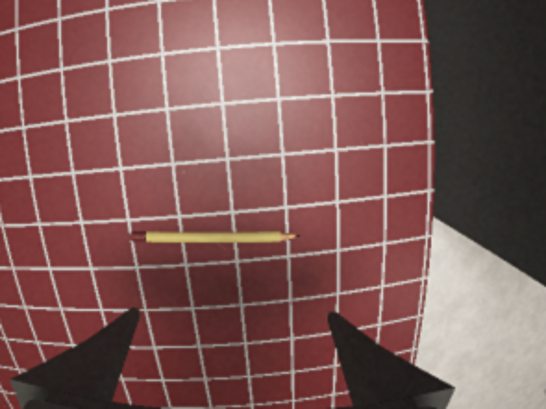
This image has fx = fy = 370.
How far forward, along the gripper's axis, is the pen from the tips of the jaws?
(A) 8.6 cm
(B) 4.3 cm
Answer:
A
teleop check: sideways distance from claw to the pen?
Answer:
Left 1.6 cm
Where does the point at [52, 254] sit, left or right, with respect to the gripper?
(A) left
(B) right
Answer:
A
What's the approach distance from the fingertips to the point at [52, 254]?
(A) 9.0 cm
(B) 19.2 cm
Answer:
A
